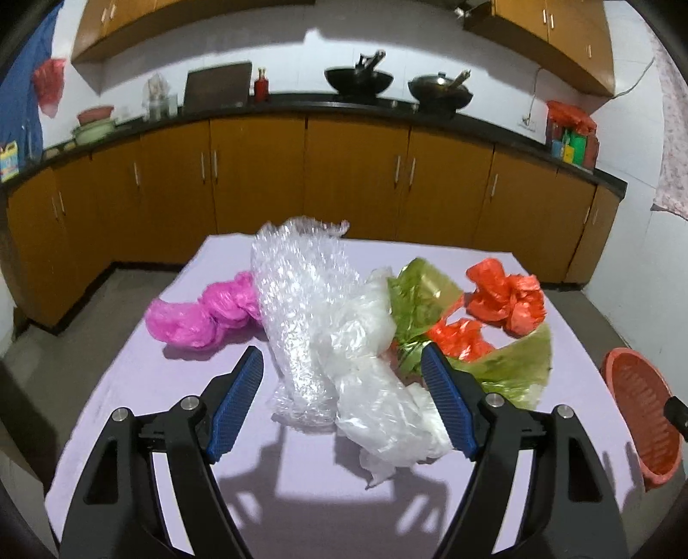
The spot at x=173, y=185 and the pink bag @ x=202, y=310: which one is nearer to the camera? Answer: The pink bag @ x=202, y=310
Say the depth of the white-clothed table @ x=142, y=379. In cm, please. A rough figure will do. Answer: 18 centimeters
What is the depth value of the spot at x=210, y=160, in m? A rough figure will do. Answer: 0.87 meters
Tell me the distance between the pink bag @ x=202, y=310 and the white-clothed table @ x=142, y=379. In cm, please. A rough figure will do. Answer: 10 centimeters
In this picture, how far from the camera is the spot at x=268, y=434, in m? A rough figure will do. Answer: 0.17 meters
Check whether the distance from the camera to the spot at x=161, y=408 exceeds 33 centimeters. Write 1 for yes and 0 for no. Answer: 0
